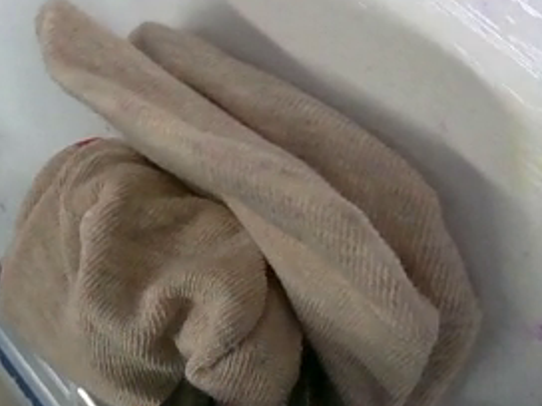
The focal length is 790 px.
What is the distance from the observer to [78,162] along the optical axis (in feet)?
0.458

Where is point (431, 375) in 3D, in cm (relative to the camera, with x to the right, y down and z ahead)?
(2.5, 2.7, 11.9)

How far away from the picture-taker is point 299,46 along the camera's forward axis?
12.0cm

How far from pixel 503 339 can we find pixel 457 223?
0.019m

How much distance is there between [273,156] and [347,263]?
0.019m

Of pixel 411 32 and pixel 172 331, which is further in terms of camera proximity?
pixel 172 331

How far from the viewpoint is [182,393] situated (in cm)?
12.1

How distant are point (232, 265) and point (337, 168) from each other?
2.2cm

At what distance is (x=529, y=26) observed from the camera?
8.9cm

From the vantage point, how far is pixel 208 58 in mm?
129

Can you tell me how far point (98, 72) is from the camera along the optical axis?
127 mm

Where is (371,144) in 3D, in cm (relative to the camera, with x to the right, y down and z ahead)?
(1.4, -0.8, 11.2)

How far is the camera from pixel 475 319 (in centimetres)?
11.2

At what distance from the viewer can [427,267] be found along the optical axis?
11.2 centimetres

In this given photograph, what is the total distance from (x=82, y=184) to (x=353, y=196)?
4.9cm

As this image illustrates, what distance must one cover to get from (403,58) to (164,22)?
0.057 metres

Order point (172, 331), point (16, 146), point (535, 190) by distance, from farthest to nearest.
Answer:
point (16, 146)
point (172, 331)
point (535, 190)

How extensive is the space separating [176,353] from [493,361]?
5.1 centimetres

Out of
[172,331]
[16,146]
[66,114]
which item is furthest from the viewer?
[16,146]

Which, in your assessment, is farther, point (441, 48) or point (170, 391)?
point (170, 391)

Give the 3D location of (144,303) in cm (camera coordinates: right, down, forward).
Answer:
(-2.0, 1.6, 12.6)

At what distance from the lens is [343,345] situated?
0.382 feet
